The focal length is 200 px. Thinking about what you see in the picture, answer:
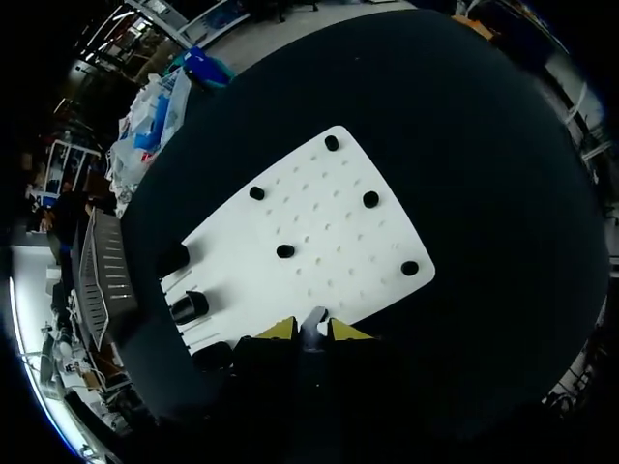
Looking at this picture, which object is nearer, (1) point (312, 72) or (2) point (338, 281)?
(2) point (338, 281)

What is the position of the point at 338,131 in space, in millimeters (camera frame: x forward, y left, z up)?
(165, -23, 101)

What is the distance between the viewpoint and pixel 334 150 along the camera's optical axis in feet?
0.541

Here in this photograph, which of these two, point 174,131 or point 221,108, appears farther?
point 174,131

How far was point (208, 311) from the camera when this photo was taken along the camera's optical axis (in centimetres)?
19.3

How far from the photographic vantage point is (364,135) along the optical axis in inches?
6.58

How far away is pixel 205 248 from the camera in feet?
0.660

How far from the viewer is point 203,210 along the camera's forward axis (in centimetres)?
21.5

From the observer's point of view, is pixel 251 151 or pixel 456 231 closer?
pixel 456 231

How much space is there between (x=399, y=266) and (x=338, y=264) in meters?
0.049

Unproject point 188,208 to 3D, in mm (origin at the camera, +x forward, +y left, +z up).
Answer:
(223, 161, 44)

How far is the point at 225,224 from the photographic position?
19.4 cm

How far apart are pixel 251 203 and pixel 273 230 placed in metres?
0.036

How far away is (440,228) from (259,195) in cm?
16.1

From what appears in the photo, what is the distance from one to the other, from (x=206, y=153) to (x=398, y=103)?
0.234 m

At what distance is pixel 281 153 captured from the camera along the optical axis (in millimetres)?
189

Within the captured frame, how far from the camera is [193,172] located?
0.224 metres

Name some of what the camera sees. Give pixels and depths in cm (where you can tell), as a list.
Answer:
- small pale earbud (314, 320)
- white board (320, 213): 16.8 cm
